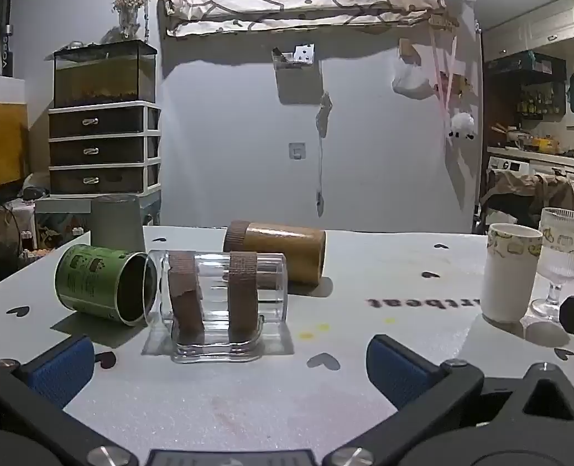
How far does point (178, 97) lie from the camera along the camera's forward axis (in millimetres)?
1319

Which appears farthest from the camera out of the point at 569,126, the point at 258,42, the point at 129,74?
the point at 569,126

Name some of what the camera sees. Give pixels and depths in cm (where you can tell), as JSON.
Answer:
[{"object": "tan bamboo cup", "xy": [301, 255], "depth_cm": 49.7}, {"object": "green cup", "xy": [105, 284], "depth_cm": 35.8}, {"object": "white table", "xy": [232, 401], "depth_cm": 28.5}, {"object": "clear glass cup", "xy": [224, 296]}, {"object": "grey upright cup", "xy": [117, 220], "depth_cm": 45.3}]

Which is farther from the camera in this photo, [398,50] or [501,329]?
[398,50]

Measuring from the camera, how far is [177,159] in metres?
1.37

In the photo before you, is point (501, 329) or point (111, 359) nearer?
point (111, 359)

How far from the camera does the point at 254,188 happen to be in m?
1.40

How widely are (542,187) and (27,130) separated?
1.96 meters

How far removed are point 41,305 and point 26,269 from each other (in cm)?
15.2

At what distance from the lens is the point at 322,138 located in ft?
4.46

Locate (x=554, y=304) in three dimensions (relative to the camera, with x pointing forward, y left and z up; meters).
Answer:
(0.435, -0.341, -0.085)

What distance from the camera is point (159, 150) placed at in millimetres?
1359

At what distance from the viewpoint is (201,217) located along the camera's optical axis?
1413 mm

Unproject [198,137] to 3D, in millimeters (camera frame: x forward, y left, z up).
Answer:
(1356, 294, 324)

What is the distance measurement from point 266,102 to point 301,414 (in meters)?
1.20

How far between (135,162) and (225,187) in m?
0.34

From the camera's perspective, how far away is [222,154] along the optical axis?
1371mm

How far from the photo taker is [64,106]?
1136mm
